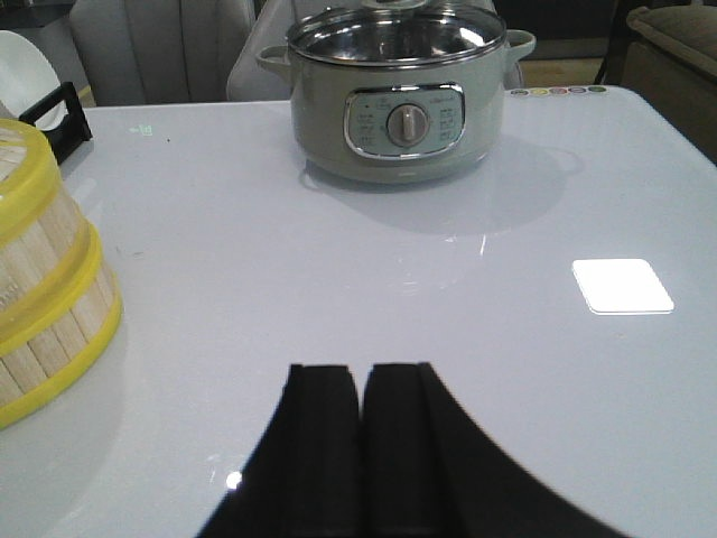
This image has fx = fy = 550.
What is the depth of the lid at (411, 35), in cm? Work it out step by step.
Actual size ~ 23.1 cm
Edge pixels: (288, 43), (505, 29)
Size in pixels = sqrt((505 - 288)**2 + (43 - 29)**2) = 217 px
Depth = focal length * actual size / size in pixels = 550 * 23.1 / 217 = 58.5 cm
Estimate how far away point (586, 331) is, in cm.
41.4
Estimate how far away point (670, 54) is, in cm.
136.8
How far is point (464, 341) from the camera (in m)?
0.41
